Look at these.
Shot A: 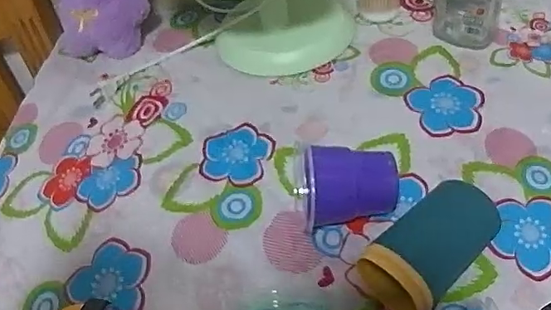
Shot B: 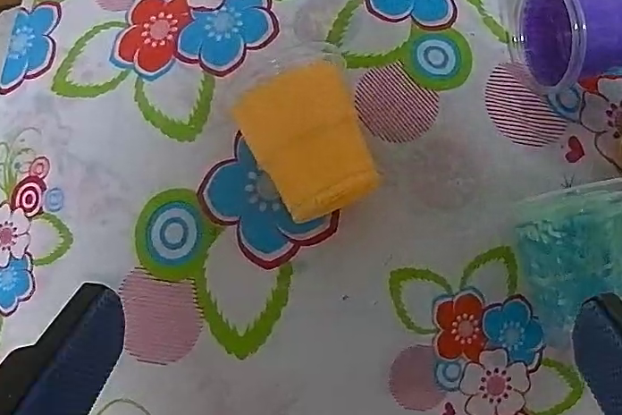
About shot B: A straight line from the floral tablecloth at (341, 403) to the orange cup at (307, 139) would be 14.9 centimetres long.
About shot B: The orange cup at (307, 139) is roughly 6.1 centimetres across.
